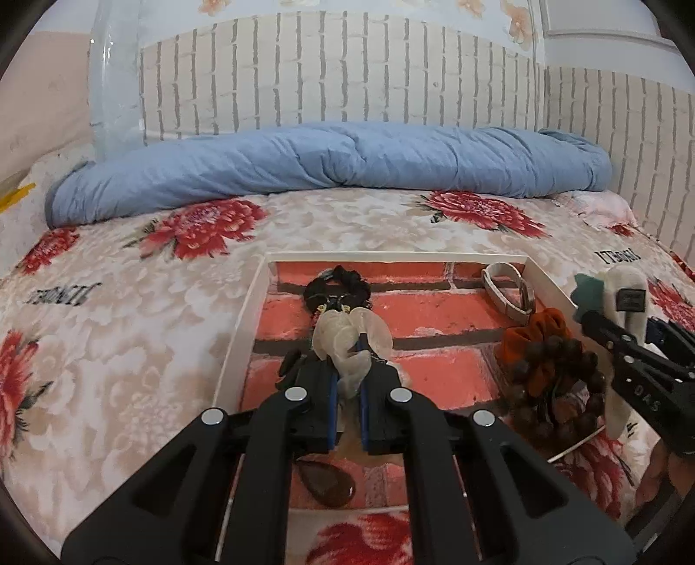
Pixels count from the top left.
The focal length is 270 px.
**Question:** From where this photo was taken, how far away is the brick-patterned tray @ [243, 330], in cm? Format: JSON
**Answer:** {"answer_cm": 19.8}

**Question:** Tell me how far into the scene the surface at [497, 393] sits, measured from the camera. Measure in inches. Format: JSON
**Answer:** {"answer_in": 6.8}

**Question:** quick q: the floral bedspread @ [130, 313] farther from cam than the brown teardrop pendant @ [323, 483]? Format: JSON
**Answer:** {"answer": true}

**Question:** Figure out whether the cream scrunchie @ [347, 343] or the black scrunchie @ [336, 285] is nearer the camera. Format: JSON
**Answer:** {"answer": "cream scrunchie"}

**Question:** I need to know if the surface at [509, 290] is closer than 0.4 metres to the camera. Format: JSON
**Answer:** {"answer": true}

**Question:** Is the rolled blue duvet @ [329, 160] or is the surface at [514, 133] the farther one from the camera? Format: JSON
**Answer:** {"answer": "surface at [514, 133]"}

